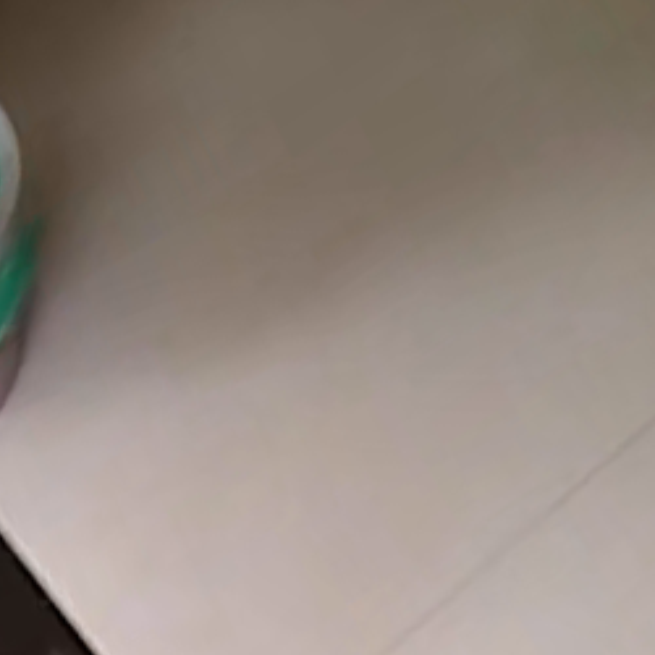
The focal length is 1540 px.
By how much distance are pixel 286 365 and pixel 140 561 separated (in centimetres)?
26.2

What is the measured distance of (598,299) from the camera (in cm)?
155.3

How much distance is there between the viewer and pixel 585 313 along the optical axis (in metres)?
1.548

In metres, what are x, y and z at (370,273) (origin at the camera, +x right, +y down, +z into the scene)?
(0.044, -0.056, 1.606)

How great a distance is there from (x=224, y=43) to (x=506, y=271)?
16.43 inches

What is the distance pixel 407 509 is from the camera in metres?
1.436

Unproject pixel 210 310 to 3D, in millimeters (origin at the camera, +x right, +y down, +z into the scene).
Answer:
(-119, -17, 1562)

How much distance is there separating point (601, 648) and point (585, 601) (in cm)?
4.1

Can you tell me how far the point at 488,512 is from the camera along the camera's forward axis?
1430mm

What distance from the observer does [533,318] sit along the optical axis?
1.556 m

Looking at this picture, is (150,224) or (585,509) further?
(150,224)

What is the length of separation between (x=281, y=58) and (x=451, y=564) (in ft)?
2.059

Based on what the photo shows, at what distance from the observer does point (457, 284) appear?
159.6 cm

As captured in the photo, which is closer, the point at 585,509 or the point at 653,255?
the point at 585,509

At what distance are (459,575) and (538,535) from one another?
8.1 cm

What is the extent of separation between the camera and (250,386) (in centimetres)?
152.0

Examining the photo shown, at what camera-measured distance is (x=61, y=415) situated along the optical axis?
4.810ft

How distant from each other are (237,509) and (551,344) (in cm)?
35.2

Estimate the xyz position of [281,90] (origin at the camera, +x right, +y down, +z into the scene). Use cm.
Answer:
(-5.1, -26.5, 170.4)

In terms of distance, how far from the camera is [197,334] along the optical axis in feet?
5.076
